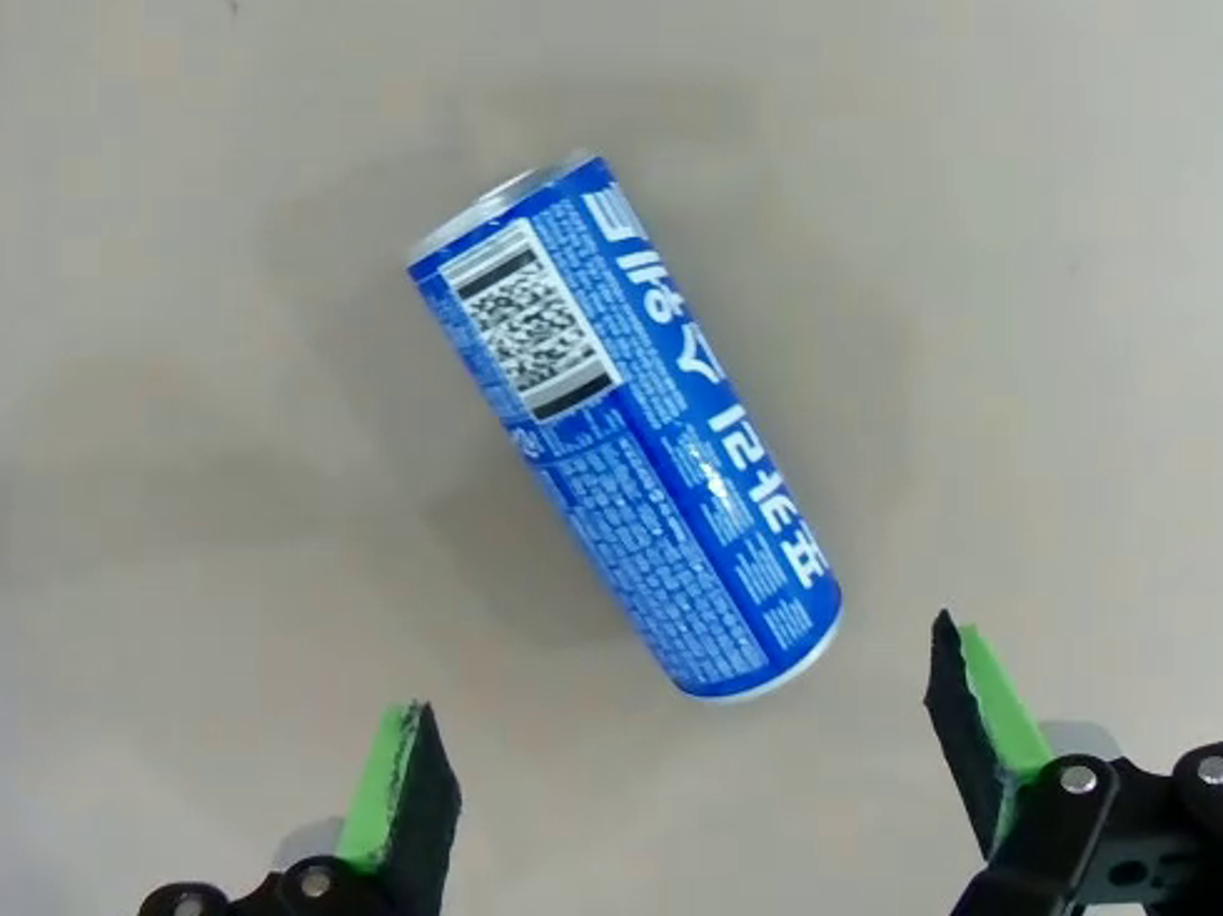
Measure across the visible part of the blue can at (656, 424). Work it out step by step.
Physical span ≈ 4.9 cm
Opposite edges: (547, 490), (729, 381)
Apparent span = √((729 − 547)² + (490 − 381)²) = 212 px
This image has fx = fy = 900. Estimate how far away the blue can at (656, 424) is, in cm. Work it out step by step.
Depth = focal length × physical span ÷ apparent span = 900 × 4.9 ÷ 212 = 20.8 cm
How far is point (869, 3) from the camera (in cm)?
25.0
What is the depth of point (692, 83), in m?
0.24
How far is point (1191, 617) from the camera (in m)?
0.31
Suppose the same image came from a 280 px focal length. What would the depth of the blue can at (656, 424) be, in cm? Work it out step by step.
Depth = focal length × physical span ÷ apparent span = 280 × 4.9 ÷ 212 = 6.5 cm
